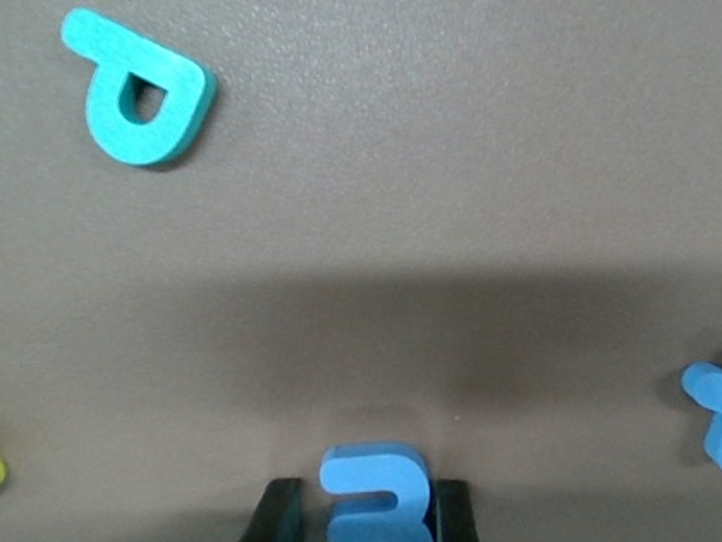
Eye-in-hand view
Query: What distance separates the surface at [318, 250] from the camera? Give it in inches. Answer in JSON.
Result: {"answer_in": 5.8}
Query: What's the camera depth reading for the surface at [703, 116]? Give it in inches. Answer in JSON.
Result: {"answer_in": 5.5}
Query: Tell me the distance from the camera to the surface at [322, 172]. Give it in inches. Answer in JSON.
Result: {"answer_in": 5.8}
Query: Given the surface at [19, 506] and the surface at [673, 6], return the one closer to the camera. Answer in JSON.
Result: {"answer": "surface at [673, 6]"}
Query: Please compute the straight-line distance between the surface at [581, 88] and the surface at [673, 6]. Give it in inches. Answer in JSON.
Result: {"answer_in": 1.0}
